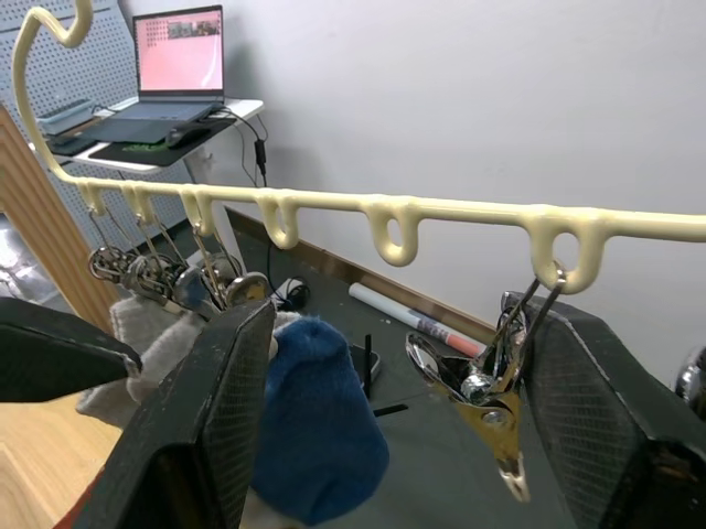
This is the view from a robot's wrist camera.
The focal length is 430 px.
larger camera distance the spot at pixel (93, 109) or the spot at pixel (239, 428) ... The spot at pixel (93, 109).
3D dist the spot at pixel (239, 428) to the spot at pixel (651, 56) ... 79.0 cm.
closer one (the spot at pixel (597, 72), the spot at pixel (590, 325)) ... The spot at pixel (590, 325).
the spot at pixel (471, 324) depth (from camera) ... 115.4 cm.
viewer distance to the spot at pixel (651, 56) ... 62.9 cm.
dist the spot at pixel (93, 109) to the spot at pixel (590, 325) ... 149.2 cm.
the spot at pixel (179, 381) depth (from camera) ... 6.9 cm.
